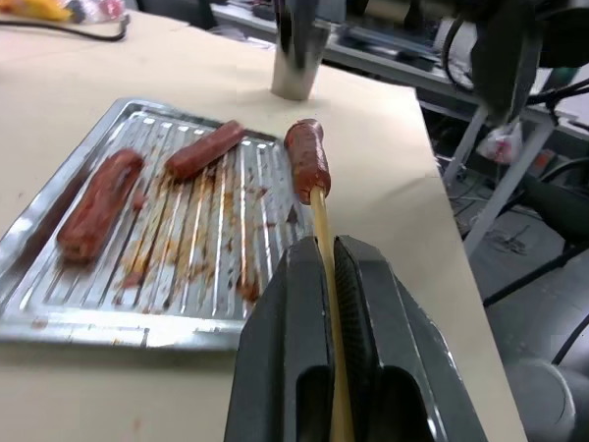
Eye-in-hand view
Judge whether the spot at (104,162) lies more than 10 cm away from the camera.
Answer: yes
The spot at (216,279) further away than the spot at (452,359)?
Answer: yes
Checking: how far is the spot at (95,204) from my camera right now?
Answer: about 18.7 cm
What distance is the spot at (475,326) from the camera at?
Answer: about 20.9 cm
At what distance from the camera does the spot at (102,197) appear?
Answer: about 19.2 cm
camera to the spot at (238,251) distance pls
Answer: about 19.6 cm
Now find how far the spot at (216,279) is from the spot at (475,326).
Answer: about 14.2 cm
